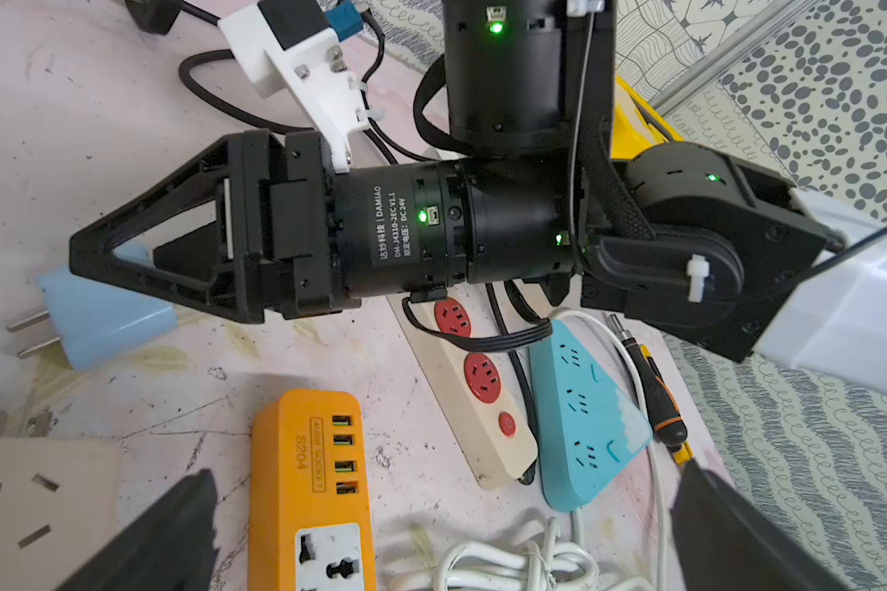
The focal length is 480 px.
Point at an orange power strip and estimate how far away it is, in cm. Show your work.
Pixel: (314, 517)
Endpoints: (249, 529), (372, 529)
Size in the image = 372 − 249 = 123 px
Real size ≈ 5.7 cm
Depth = focal length × real size / size in the image = 480 × 5.7 / 123 = 22.2 cm
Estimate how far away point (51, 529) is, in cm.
14.5
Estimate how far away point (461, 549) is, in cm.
25.8
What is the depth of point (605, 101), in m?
0.18
